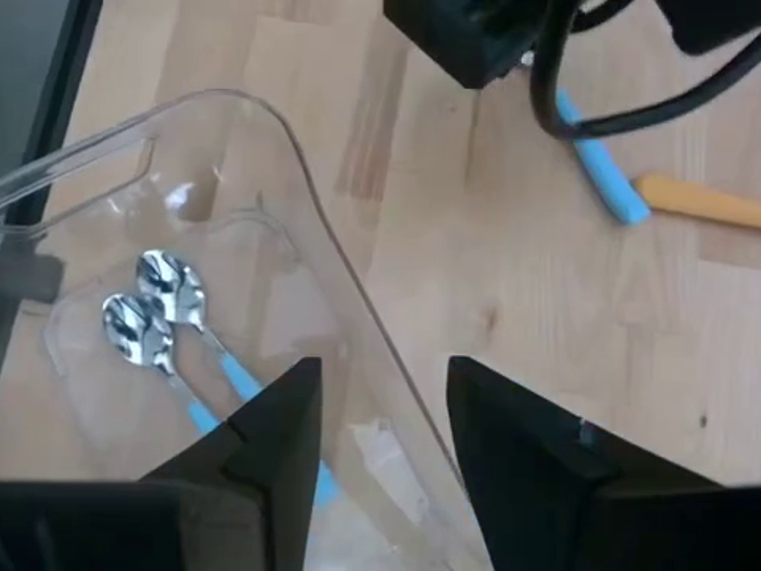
How far do the arm's fingertips sit from the spoon located at <138, 333>?
Options: 19.9 in | 7.9 in | 5.0 in | 12.5 in
Answer: 7.9 in
how far left-right is the orange handle located at <677, 197> relative to the hand
Options: right by 7.4 in | left by 7.4 in
Answer: right by 7.4 in
which way to nudge the arm for the light-blue handle located at <622, 199>, left or right
Options: right | left
Answer: right
